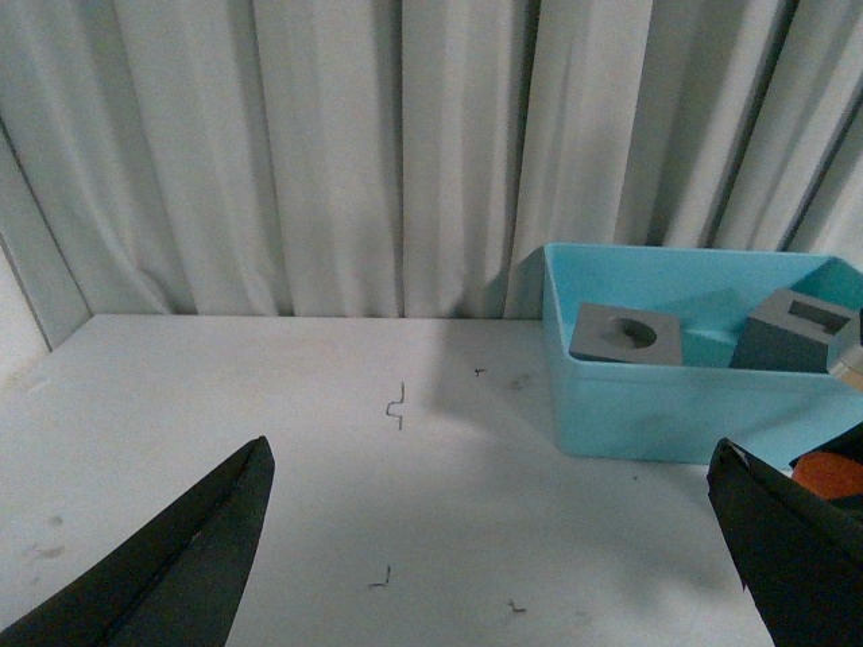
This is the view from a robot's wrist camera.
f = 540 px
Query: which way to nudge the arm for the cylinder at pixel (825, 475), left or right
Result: right
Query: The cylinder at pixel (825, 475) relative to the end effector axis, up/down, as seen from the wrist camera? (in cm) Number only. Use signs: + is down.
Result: +16.9
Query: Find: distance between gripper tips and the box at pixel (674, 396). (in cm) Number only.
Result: 35.6
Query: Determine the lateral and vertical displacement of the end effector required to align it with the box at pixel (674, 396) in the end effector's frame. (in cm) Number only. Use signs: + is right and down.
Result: (+17.8, +17.9)
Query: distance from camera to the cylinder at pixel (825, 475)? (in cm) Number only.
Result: 32.5
